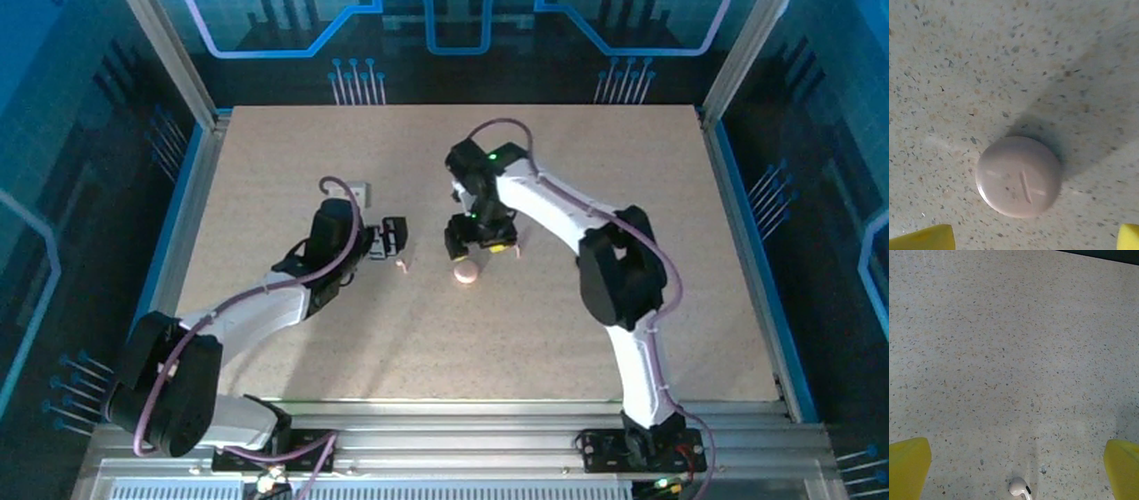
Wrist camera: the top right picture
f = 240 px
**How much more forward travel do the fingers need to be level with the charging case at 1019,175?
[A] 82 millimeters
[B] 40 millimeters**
[B]

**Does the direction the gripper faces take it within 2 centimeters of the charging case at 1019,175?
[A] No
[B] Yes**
[B]

